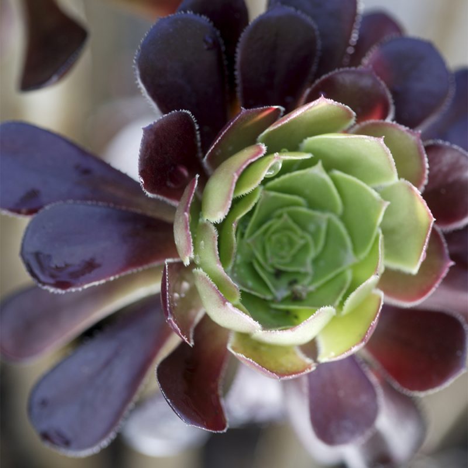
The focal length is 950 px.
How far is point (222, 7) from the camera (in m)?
0.267
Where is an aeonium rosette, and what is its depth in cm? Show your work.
Location: (295, 236)
Endpoints: (229, 348), (374, 121)
Size in pixels = sqrt((374 - 229)^2 + (348 - 121)^2) = 269 px
True size: about 7.4 cm
Distance = focal length * true size / size in pixels = 950 * 7.4 / 269 = 26.1 cm
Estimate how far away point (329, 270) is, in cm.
27.5
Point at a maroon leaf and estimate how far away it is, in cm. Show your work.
Location: (92, 244)
Endpoints: (21, 250), (173, 238)
Size in pixels = sqrt((173 - 21)^2 + (250 - 238)^2) = 152 px
True size: about 4.1 cm
Distance = focal length * true size / size in pixels = 950 * 4.1 / 152 = 25.6 cm
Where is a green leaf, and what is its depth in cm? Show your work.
Location: (306, 124)
Endpoints: (258, 141), (350, 109)
Size in pixels = sqrt((350 - 258)^2 + (141 - 109)^2) = 97 px
True size: about 2.6 cm
Distance = focal length * true size / size in pixels = 950 * 2.6 / 97 = 25.5 cm
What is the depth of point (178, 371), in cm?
25.3
